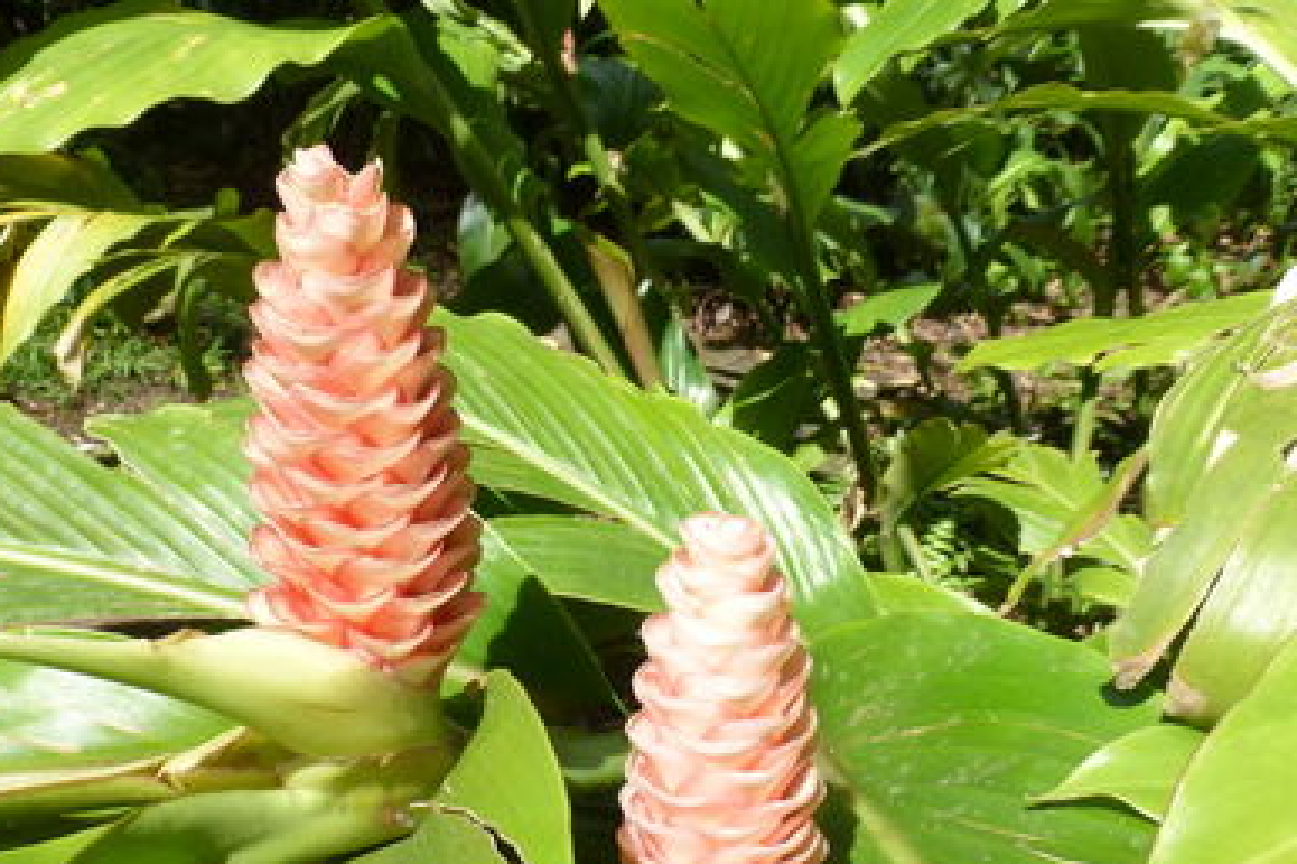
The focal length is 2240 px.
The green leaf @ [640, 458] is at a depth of 76.7 centimeters.
